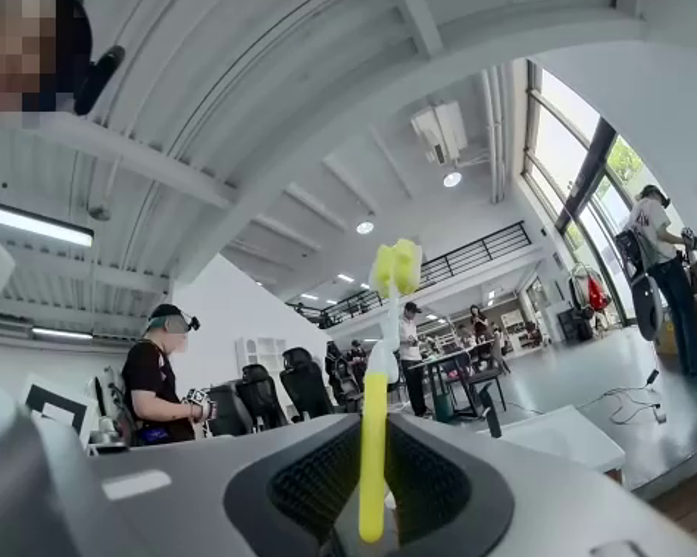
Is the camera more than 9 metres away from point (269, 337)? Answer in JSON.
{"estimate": false}
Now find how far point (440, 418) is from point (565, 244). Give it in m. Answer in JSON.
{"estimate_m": 4.87}
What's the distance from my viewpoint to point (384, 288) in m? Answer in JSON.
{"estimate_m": 0.20}
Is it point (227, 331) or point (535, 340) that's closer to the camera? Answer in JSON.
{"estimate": "point (227, 331)"}
